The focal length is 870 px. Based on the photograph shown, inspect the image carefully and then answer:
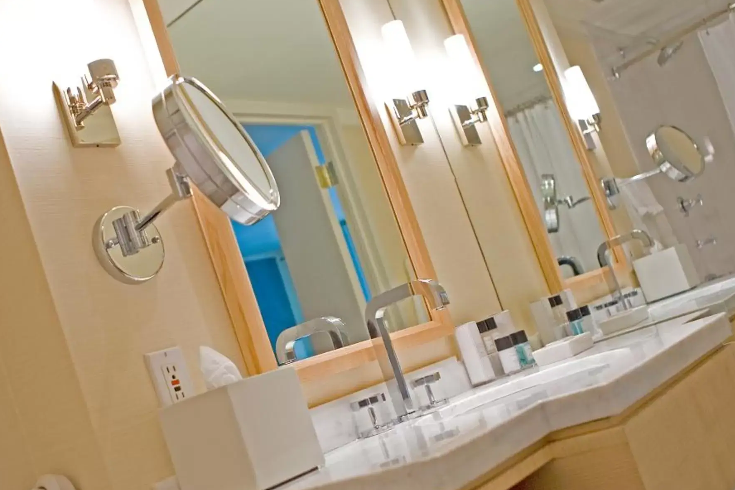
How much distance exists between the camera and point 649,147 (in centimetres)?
355

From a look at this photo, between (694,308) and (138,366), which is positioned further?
(694,308)

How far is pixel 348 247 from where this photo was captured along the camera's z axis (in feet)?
5.69

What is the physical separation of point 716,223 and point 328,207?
3098 mm

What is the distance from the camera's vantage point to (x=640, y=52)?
440cm

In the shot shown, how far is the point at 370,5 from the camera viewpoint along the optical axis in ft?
7.40

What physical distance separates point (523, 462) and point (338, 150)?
98 centimetres

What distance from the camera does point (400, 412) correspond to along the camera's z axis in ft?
5.06

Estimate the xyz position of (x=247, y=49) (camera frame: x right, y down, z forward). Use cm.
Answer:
(-23, -37, 166)

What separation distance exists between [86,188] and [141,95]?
0.77 ft

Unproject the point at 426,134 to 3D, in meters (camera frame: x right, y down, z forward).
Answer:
(0.15, -0.28, 2.31)

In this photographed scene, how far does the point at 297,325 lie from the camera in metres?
1.49

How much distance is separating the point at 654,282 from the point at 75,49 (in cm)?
224

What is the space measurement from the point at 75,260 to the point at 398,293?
1.96 feet

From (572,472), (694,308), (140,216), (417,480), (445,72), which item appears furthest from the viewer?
(445,72)

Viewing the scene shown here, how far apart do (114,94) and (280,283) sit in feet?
1.44

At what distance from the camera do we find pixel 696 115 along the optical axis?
14.3 feet

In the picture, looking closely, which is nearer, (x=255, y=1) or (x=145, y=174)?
(x=145, y=174)

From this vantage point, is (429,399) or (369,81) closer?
(429,399)

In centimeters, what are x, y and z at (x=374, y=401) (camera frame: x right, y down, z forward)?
(1, 27, 151)

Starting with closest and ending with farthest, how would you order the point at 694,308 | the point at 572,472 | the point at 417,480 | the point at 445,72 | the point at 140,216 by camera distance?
1. the point at 417,480
2. the point at 572,472
3. the point at 140,216
4. the point at 694,308
5. the point at 445,72

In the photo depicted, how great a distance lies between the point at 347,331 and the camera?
1598 millimetres

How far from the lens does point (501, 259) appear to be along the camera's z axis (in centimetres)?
243
